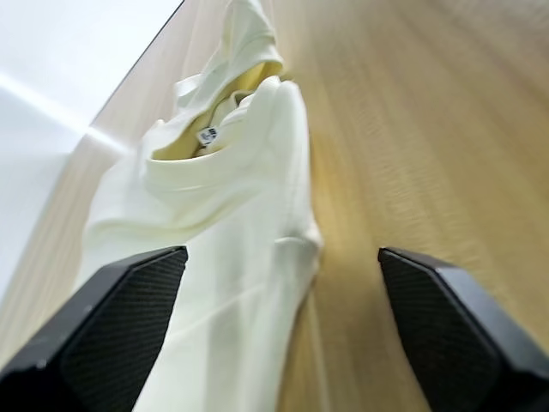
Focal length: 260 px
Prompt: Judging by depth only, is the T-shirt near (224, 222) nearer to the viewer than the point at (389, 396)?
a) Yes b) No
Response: b

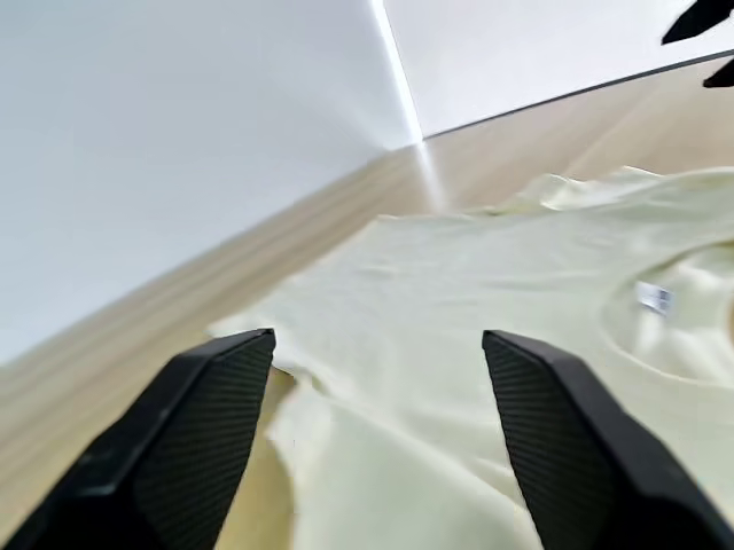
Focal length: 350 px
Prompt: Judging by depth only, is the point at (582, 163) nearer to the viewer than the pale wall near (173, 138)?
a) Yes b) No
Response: a

